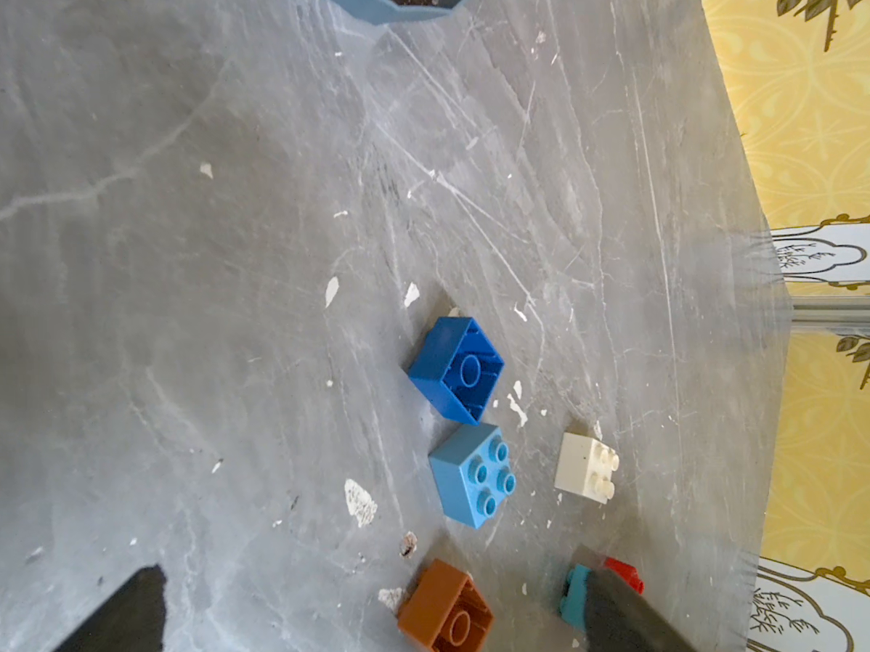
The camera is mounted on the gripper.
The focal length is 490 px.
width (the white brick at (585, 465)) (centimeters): 3.4
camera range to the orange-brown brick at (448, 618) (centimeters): 20.3
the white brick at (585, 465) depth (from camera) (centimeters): 28.3
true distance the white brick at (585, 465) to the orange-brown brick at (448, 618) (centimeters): 12.8
